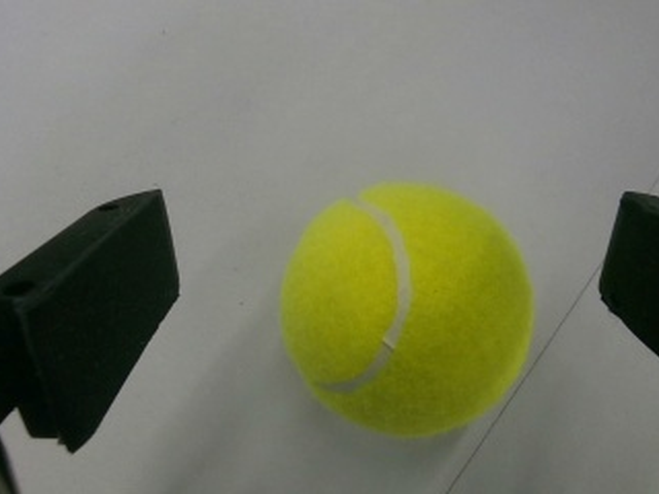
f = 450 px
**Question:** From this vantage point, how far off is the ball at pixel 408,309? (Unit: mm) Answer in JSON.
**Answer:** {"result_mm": 89}

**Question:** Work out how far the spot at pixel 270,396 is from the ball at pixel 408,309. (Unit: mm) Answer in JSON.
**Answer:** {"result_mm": 76}

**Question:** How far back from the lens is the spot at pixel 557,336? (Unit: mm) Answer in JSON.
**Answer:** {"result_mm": 151}

